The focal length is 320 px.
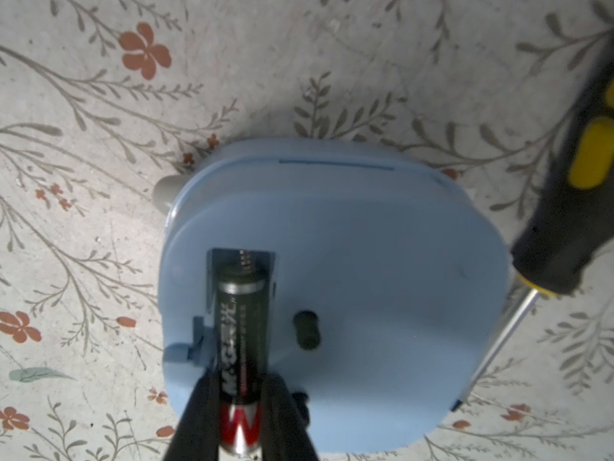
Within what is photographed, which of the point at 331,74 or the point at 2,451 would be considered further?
the point at 2,451

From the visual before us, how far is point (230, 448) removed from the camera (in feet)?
0.31

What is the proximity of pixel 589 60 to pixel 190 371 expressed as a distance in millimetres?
143

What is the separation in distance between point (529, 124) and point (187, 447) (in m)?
0.13

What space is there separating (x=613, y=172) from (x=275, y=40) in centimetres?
9.9

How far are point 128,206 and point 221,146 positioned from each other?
41mm

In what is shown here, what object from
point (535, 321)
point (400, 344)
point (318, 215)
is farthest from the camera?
point (535, 321)

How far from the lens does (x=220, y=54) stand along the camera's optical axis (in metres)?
0.09

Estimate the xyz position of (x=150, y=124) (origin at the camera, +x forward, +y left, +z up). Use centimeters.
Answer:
(9.6, 5.1, 3.2)

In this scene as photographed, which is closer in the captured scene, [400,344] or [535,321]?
[400,344]

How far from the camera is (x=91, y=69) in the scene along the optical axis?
0.279ft

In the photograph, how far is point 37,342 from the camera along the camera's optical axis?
12.9 centimetres

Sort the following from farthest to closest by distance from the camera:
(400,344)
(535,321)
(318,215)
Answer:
(535,321) → (400,344) → (318,215)

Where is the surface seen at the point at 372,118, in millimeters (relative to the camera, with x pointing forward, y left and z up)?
(107, -20, 34)

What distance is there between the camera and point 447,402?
113 mm

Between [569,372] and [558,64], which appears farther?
[569,372]

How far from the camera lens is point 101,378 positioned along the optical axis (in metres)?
0.14

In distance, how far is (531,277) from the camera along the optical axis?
12.6 centimetres

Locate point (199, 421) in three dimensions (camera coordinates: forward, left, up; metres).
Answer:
(0.074, 0.025, -0.040)

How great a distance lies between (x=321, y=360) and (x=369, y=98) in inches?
2.92

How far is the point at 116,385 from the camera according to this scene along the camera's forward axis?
5.79 inches

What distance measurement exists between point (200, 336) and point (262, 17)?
8.6cm

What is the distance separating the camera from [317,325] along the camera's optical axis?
8.9 cm
